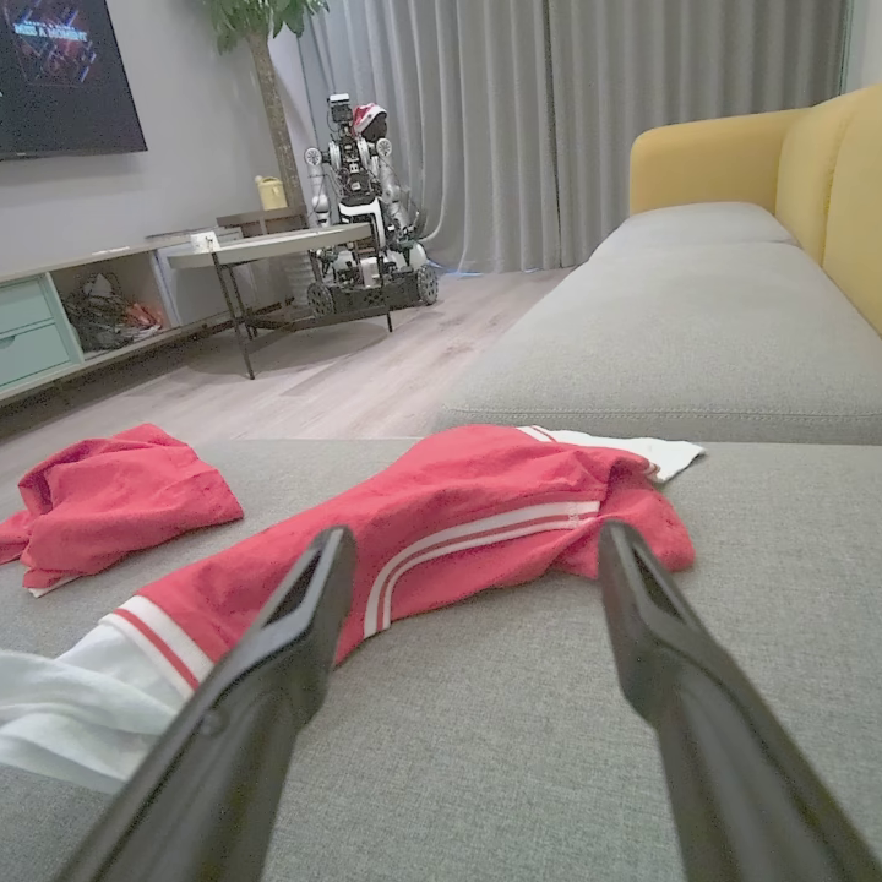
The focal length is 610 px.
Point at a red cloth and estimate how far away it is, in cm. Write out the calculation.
Location: (479, 516)
Edge pixels: (107, 622), (647, 477)
Size in pixels = √((647 − 107)² + (622 − 477)²) = 559 px
Physical size ≈ 27.3 cm
Depth = focal length × physical size ÷ size in pixels = 610 × 27.3 ÷ 559 = 29.8 cm
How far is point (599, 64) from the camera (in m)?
2.806
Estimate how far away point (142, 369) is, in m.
2.437
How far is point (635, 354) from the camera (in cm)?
70.4
